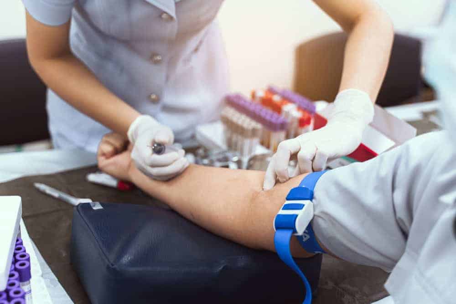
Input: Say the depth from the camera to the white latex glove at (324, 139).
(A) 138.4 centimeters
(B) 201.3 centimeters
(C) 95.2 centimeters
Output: (C) 95.2 centimeters
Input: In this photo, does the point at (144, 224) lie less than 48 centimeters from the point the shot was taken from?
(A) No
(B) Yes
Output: (A) No
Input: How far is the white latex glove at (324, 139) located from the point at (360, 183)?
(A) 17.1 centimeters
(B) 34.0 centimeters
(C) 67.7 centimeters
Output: (A) 17.1 centimeters
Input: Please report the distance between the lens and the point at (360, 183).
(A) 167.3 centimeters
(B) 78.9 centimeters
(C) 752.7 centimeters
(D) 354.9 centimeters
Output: (B) 78.9 centimeters
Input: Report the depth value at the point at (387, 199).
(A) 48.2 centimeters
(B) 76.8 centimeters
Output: (B) 76.8 centimeters
